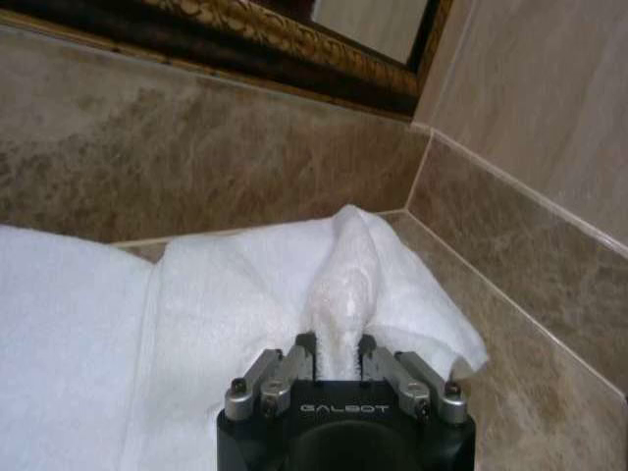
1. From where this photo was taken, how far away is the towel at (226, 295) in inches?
Roughly 8.4 inches
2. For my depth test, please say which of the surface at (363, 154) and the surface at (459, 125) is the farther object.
The surface at (459, 125)
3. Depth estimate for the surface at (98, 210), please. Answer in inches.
Roughly 10.2 inches
